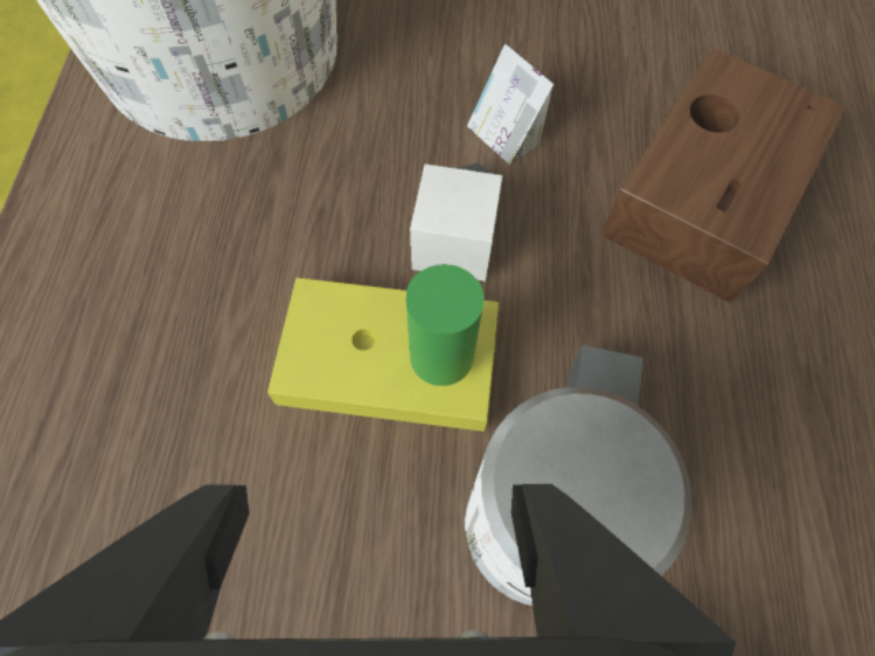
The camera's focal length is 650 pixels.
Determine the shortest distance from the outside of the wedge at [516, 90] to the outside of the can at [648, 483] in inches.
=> 7.4
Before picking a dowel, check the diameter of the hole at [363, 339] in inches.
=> 0.5
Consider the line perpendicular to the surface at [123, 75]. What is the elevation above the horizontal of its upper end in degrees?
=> 4
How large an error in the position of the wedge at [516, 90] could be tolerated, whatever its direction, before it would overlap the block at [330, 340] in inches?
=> 4.3
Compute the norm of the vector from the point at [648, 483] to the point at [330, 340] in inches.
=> 7.1
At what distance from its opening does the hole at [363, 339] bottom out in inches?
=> 0.3
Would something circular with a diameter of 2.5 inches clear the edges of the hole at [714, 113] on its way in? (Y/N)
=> N.
